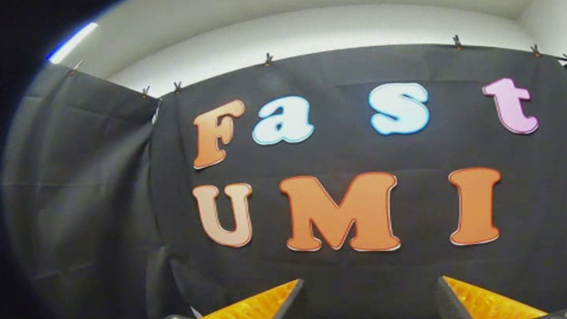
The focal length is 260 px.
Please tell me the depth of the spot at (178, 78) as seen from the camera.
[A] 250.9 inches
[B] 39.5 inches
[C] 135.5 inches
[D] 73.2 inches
D
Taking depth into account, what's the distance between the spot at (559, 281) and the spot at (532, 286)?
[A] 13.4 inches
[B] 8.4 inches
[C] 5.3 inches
C
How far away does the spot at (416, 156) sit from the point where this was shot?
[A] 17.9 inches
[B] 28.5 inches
B
